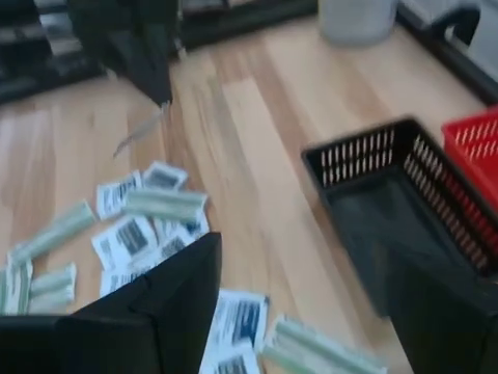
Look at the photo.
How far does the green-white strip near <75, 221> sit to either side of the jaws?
Left: 21.0 centimetres.
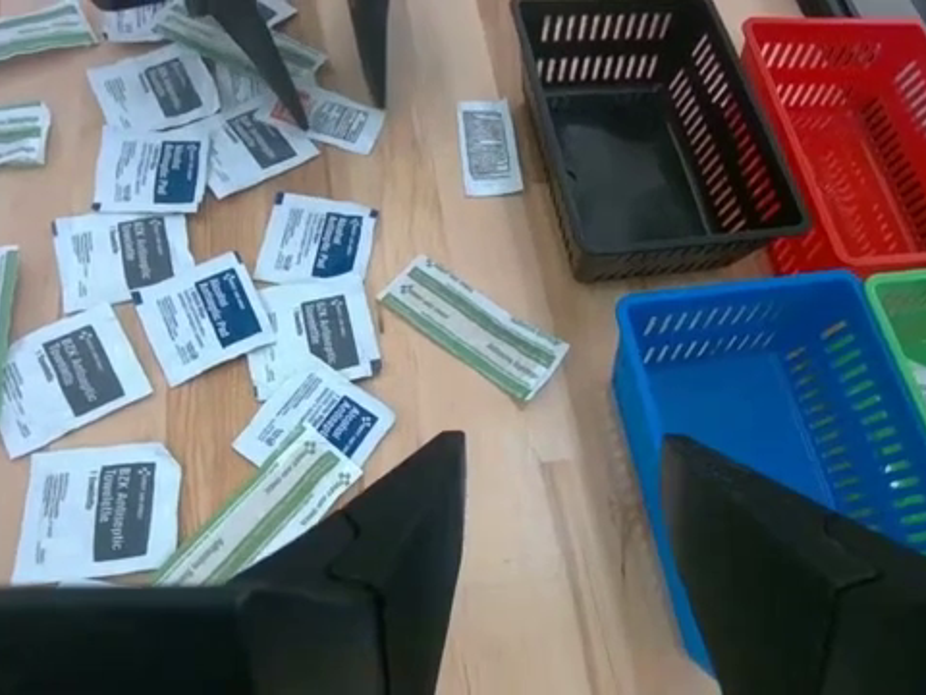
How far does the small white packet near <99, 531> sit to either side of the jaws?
Left: 16.6 centimetres.
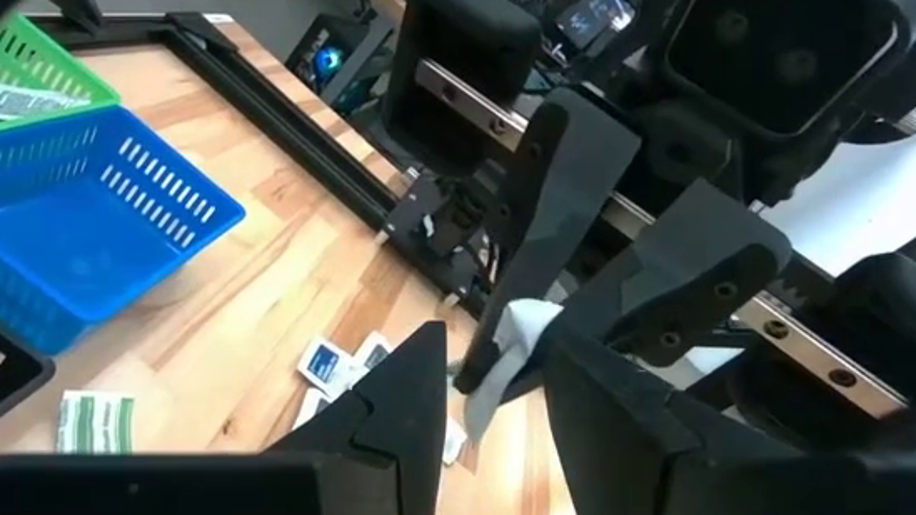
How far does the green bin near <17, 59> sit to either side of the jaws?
Left: 29.9 centimetres.
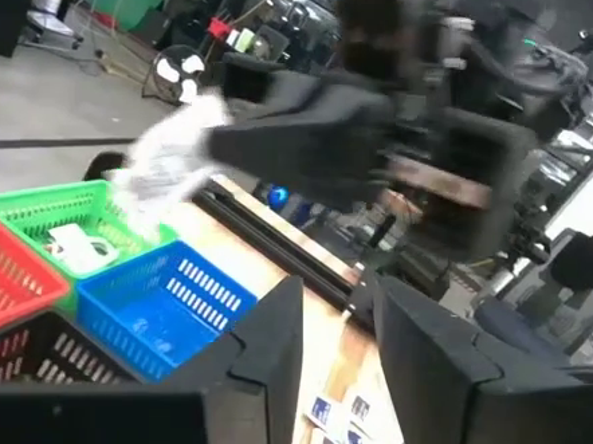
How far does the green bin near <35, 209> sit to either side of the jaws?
Left: 25.9 centimetres.
